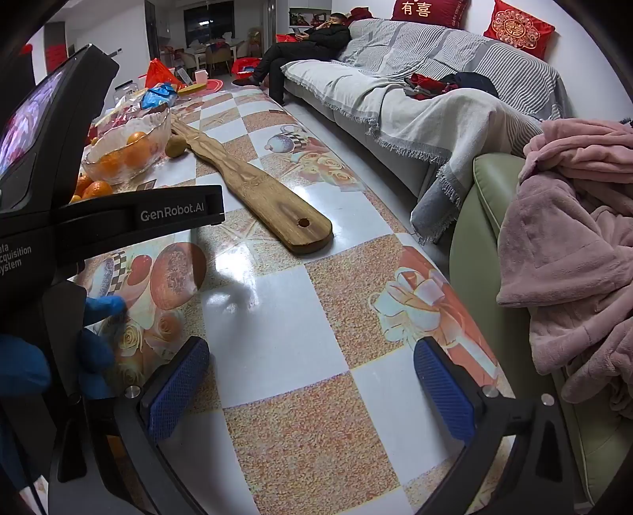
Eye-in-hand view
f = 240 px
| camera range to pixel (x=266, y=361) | 110 mm. |
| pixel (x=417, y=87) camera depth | 671 mm. |
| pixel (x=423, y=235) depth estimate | 756 mm. |
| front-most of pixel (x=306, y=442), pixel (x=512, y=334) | Pixel (x=306, y=442). |
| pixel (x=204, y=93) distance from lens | 612 mm. |
